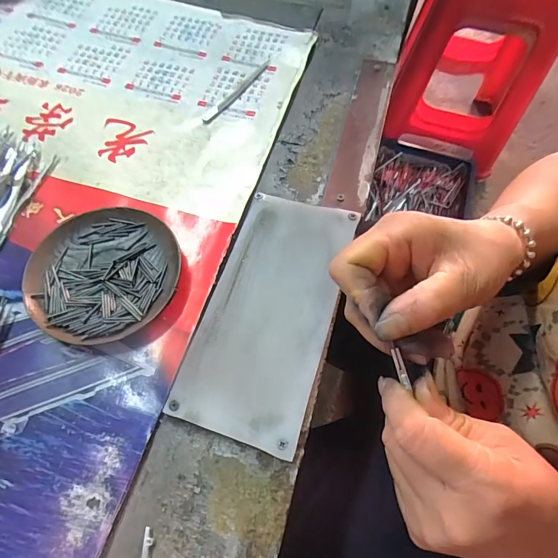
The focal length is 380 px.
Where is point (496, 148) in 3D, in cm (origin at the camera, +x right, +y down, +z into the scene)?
(58.6, -35.0, 103.7)

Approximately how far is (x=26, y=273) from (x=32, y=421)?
0.365ft

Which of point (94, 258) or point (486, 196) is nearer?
point (94, 258)

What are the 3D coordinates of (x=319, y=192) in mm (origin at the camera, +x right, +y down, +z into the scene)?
(37, -78, 347)

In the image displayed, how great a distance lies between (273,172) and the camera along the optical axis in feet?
1.175

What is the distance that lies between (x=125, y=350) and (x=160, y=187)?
0.153 m

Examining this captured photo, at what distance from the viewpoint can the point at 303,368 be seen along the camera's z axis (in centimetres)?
27.1

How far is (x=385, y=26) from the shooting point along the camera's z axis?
0.446 meters

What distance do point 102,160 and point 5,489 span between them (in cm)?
27.7

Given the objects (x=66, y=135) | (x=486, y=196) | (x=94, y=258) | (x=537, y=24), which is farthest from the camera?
(x=486, y=196)

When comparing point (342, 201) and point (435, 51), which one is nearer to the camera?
point (342, 201)

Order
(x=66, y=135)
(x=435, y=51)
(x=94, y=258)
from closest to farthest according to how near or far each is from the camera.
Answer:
(x=94, y=258) → (x=66, y=135) → (x=435, y=51)

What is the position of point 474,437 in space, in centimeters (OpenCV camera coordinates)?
(10.1, 8.2, 19.4)

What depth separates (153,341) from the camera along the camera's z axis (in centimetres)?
28.6

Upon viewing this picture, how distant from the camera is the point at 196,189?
34.8 cm

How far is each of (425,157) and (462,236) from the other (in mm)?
1092

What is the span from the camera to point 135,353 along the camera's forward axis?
282mm

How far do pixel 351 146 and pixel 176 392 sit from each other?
0.887 feet

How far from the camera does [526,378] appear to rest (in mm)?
291

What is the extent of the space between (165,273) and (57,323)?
0.086 metres

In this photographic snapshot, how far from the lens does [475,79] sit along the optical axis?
133.6 centimetres

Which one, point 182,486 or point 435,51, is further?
point 435,51

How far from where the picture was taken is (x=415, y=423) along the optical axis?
17.7cm
